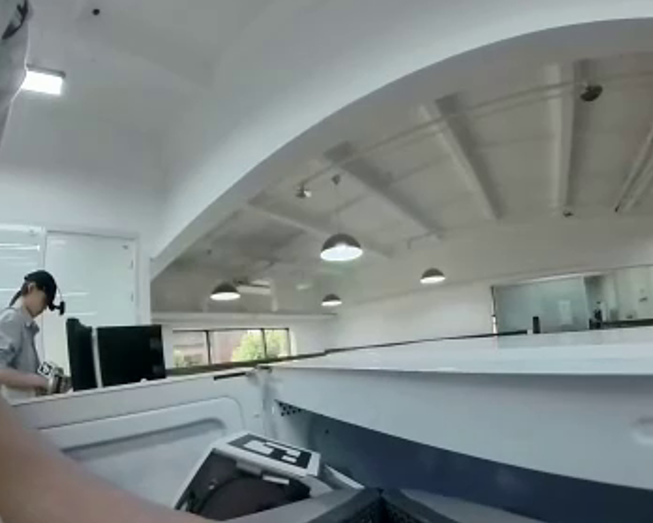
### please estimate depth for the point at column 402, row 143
359.5 centimeters

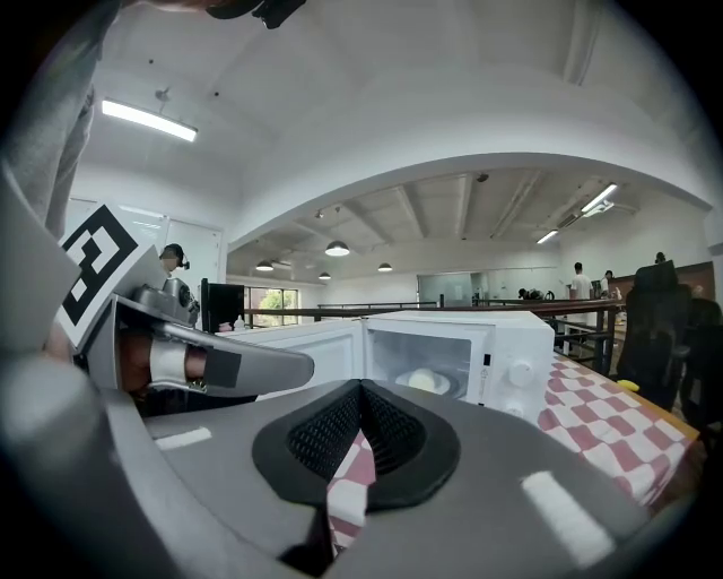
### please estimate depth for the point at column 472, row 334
29.7 centimeters

